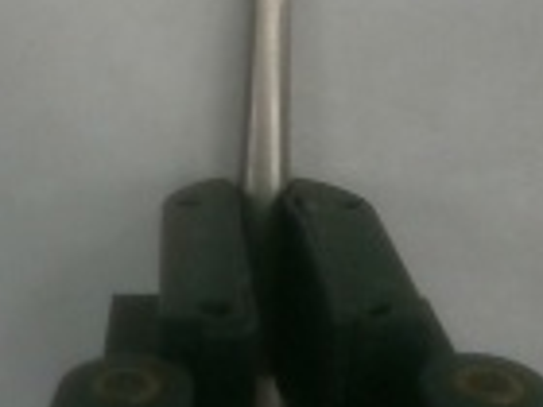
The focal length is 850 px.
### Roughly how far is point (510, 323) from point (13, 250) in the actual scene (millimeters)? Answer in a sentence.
My estimate is 66 mm.

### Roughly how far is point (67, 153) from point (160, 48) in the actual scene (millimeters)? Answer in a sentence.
My estimate is 18 mm.

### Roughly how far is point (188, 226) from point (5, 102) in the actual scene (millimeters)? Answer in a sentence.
My estimate is 34 mm.

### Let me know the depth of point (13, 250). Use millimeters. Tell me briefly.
107 mm.

